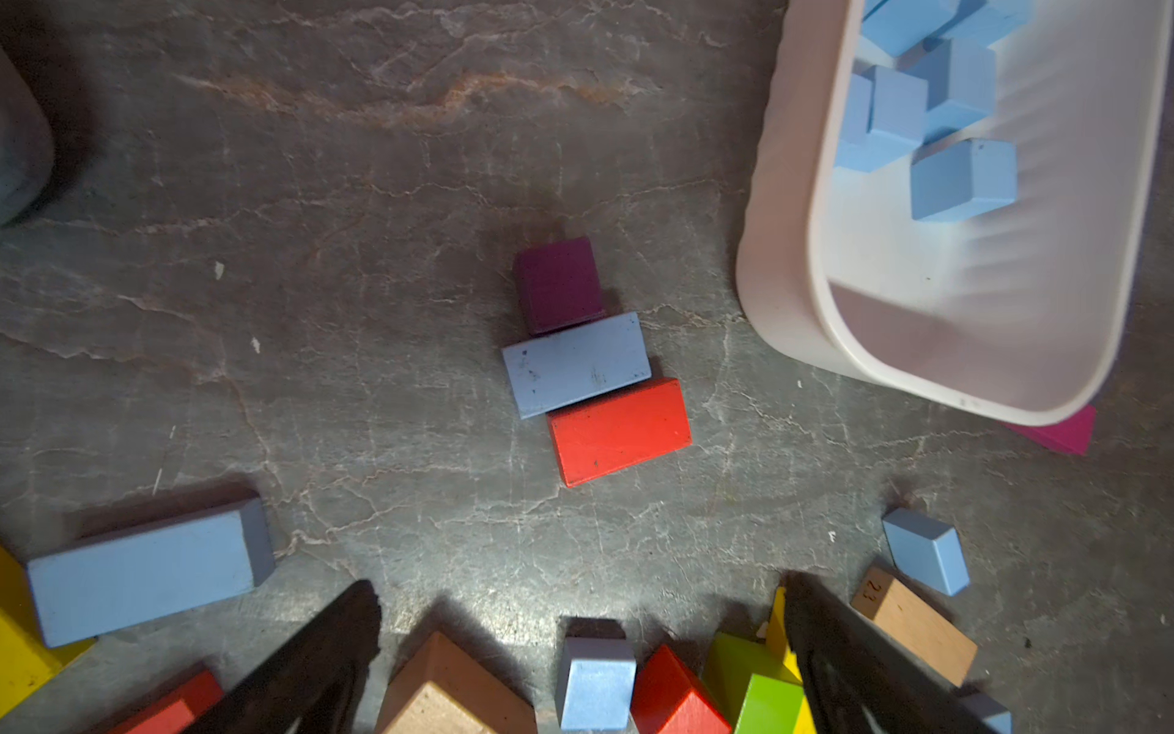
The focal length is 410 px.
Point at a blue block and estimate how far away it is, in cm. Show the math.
Pixel: (156, 569)
Opposite edges: (140, 526), (165, 615)
Span in the image = sqrt((165 - 140)**2 + (615 - 526)**2) = 92 px
True span ~ 3.0 cm
Depth = focal length * true span / span in the image = 410 * 3.0 / 92 = 13.4 cm
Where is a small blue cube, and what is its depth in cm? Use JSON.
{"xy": [963, 181], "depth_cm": 20.5}
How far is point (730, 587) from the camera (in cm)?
20.9
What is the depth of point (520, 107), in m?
0.18
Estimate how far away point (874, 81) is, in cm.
18.7
